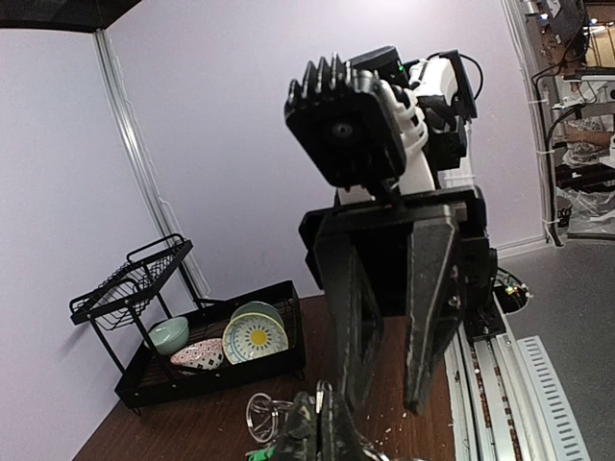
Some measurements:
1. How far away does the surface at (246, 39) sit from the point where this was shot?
65.7 centimeters
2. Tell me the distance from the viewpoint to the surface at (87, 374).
55.0 centimeters
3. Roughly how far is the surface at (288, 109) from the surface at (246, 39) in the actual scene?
71.8 centimeters
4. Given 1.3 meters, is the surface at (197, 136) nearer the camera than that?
yes
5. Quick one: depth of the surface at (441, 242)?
12.8 centimeters
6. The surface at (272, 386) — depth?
53.9 centimeters
